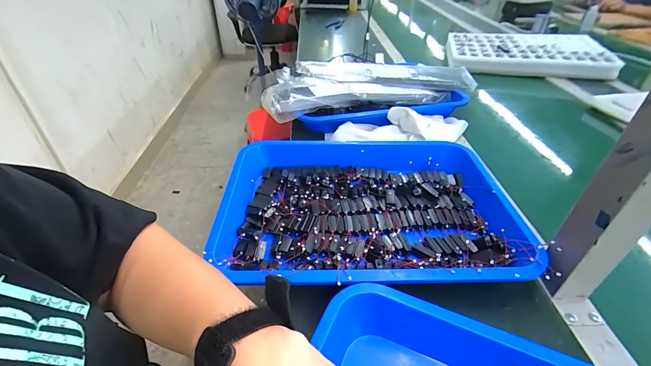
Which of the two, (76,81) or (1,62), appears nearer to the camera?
(1,62)

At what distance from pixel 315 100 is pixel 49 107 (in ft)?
3.464

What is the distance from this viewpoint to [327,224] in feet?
1.350

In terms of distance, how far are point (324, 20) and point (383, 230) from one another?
119.8 centimetres

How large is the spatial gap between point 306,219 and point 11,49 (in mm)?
1165

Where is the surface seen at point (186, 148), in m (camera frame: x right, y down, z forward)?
(-0.809, -0.198, 1.849)

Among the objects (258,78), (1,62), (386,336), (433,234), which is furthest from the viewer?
(258,78)

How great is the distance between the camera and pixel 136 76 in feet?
5.384

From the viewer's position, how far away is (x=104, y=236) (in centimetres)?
25.0

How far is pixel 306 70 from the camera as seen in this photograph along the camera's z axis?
2.122 feet

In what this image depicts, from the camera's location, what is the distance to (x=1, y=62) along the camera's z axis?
0.935 metres

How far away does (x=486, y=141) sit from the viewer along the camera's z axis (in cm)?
64.9

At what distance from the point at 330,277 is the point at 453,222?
0.670 feet

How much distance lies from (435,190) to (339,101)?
0.877 feet

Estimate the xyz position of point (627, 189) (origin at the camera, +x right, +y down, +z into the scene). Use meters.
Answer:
(0.251, 0.005, 0.264)

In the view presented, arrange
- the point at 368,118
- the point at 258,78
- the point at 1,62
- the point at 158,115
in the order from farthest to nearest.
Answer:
the point at 258,78
the point at 158,115
the point at 1,62
the point at 368,118

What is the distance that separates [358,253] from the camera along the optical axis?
0.378m

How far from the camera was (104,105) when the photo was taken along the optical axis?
1.359 m

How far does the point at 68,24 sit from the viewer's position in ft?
3.845

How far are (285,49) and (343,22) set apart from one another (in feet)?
4.430

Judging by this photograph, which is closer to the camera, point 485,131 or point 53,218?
point 53,218

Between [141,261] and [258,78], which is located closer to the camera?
[141,261]

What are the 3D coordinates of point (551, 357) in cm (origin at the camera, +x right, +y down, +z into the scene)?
(18.3, 14.2, 25.8)
